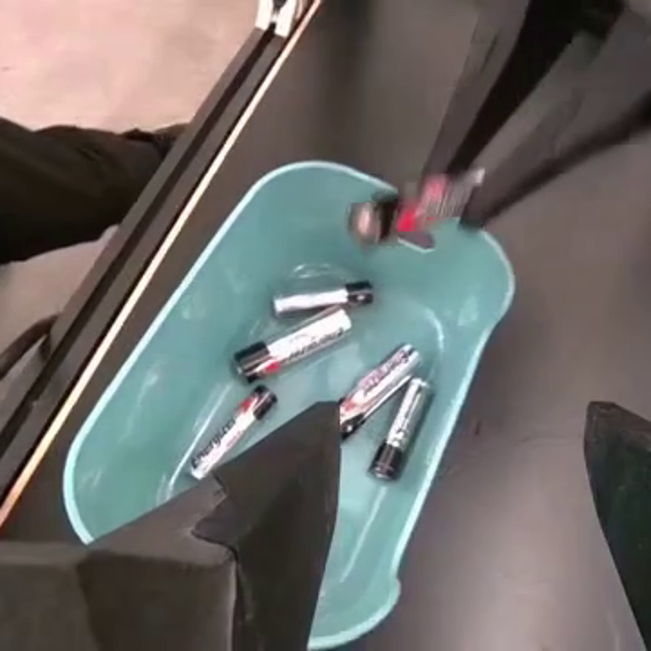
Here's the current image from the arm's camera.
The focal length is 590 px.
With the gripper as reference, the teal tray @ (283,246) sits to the left.
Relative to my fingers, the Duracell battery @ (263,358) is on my left.
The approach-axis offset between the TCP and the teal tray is 0.153 metres.
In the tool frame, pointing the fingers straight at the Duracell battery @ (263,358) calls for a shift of 0.069 metres to the left and 0.040 metres down.
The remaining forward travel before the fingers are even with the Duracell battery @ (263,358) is 0.125 metres.
